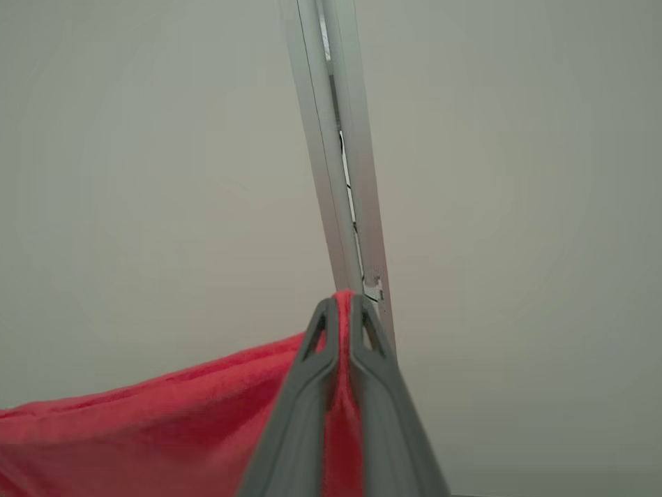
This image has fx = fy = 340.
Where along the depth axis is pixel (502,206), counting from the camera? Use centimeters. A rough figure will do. 36 centimeters
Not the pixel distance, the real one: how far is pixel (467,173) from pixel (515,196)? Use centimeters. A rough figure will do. 5 centimeters
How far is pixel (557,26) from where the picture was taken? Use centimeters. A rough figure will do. 30 centimeters
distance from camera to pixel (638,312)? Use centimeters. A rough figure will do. 36 centimeters
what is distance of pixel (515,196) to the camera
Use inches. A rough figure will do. 14 inches
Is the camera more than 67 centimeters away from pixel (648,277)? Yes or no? No
